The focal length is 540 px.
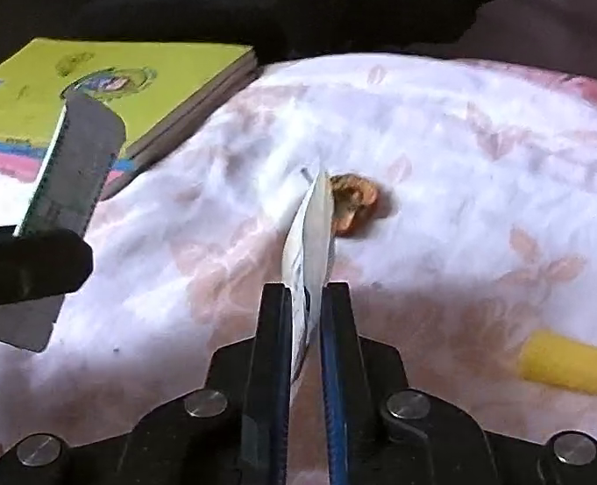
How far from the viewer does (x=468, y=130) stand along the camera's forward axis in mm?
223

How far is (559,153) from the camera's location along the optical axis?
206mm

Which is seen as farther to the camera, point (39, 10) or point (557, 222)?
point (39, 10)

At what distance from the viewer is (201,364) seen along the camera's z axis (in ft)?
0.545

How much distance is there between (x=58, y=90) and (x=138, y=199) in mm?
136

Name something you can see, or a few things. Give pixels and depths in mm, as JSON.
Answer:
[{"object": "dried brown fruit scrap", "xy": [356, 202], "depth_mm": 212}, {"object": "flat white sachet", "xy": [314, 240], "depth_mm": 129}, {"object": "short yellow cylinder", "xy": [567, 364], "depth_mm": 147}]

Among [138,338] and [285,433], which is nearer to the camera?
[285,433]

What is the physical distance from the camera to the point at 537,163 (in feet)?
0.675

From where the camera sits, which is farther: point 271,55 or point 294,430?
point 271,55

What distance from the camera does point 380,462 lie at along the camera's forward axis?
0.076 m

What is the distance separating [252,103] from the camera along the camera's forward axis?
0.267 meters

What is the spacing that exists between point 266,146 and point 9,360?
0.476 feet

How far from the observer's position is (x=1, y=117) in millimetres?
282

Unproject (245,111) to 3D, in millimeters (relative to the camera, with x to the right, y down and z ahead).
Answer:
(-27, -65, 262)

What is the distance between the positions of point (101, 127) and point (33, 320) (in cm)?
6.3

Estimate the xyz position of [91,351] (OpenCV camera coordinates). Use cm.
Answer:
(-6.9, 3.8, 17.0)

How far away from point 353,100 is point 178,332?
13.9 cm

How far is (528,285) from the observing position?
182 millimetres
